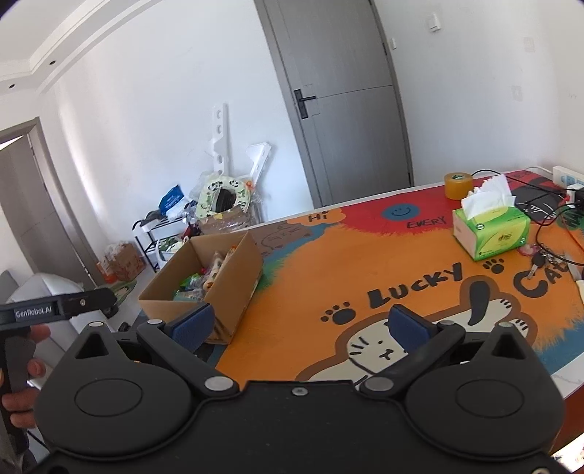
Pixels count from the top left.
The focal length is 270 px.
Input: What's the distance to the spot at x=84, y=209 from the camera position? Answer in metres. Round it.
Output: Close to 2.15 metres.
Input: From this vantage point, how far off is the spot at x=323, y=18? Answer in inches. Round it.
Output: That's 58 inches.
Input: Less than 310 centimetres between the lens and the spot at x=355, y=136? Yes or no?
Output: yes
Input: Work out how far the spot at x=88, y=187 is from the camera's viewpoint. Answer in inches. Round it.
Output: Approximately 82 inches.
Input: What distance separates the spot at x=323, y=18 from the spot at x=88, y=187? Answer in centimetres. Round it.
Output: Estimated: 259 centimetres.
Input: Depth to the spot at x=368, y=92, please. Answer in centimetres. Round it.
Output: 175 centimetres from the camera.
